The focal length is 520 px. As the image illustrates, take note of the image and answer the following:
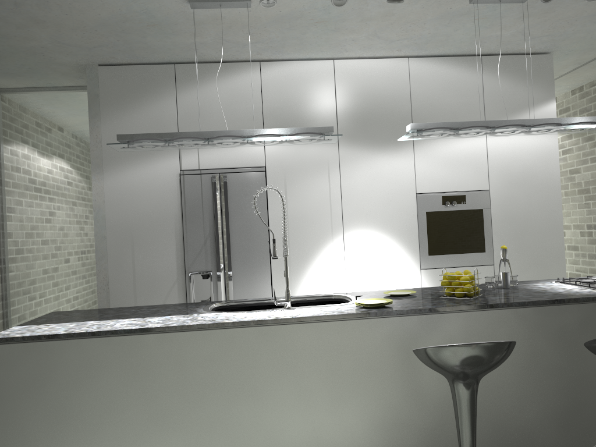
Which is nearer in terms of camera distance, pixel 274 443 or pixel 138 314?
pixel 274 443

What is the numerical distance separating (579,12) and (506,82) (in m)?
0.95

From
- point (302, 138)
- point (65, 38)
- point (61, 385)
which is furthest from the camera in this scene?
point (65, 38)

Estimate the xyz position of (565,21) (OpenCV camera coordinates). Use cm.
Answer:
(215, -162, 415)

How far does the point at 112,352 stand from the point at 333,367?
116cm

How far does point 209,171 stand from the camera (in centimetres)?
457

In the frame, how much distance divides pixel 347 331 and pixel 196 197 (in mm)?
2278

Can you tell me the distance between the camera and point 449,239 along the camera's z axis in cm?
477

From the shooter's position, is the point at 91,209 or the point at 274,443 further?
the point at 91,209

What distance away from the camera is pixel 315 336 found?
108 inches

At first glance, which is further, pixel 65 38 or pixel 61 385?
pixel 65 38

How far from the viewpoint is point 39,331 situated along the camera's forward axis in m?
2.74

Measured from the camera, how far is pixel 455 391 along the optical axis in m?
2.35

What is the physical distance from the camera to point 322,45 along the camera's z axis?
4.39 metres

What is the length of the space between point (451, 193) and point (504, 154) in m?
0.63

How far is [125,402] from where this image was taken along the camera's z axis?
2.66 m

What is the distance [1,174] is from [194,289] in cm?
230

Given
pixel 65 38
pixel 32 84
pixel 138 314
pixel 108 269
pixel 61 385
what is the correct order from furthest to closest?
pixel 32 84 > pixel 108 269 > pixel 65 38 > pixel 138 314 > pixel 61 385

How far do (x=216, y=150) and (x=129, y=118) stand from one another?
81cm

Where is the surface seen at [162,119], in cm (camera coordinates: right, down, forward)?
(-120, -92, 458)

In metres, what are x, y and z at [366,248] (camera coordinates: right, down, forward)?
(0.62, 0.23, 4.71)

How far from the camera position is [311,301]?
355 centimetres

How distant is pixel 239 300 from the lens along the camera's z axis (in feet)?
11.6
